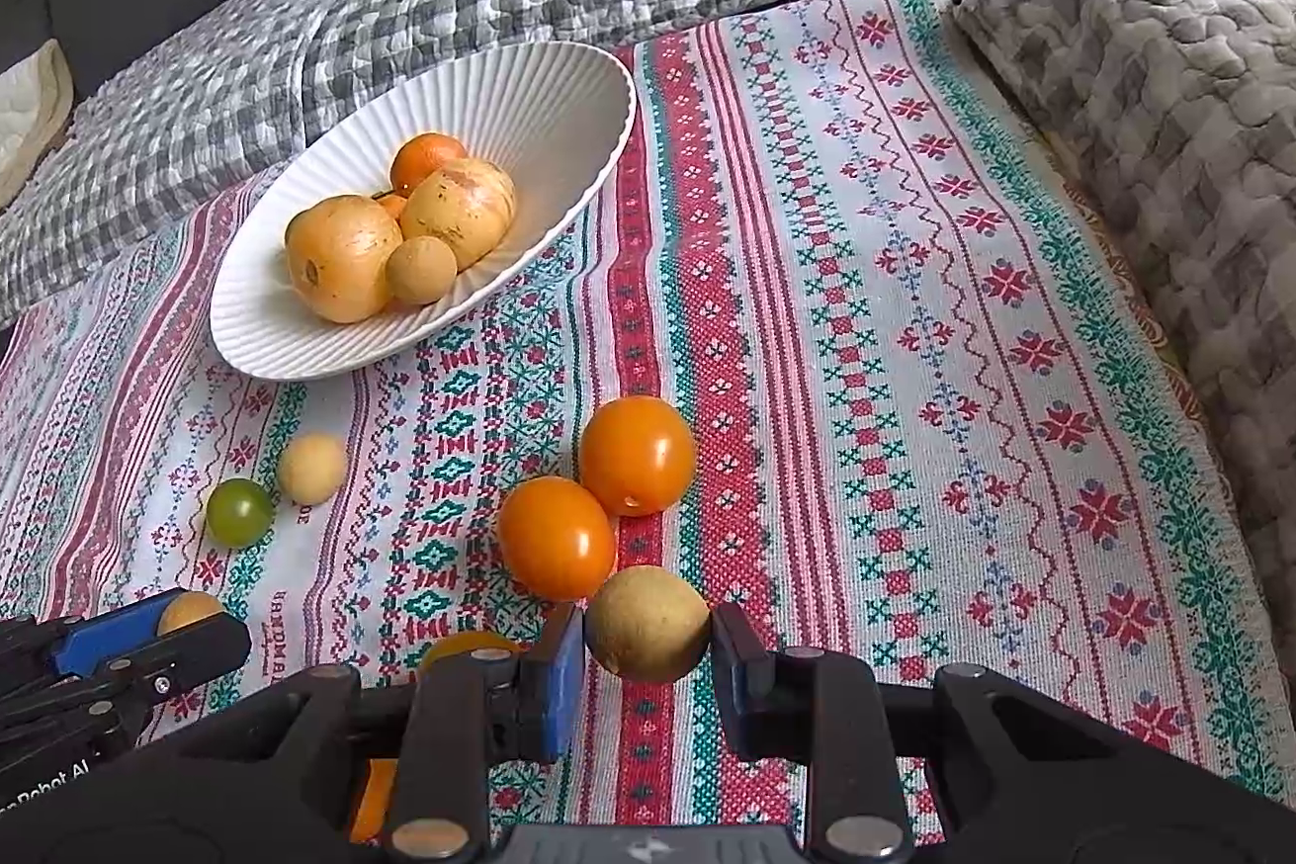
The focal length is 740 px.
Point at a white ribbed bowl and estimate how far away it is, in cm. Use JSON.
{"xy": [550, 113], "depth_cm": 30.8}
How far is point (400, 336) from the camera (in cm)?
24.0
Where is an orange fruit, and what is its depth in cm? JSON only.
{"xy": [423, 152], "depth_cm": 30.1}
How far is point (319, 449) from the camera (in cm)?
24.8
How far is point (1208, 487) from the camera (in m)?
0.15
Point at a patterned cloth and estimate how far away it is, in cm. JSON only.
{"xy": [950, 452], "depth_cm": 18.8}
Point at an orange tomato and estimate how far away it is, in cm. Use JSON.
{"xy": [555, 532], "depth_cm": 19.0}
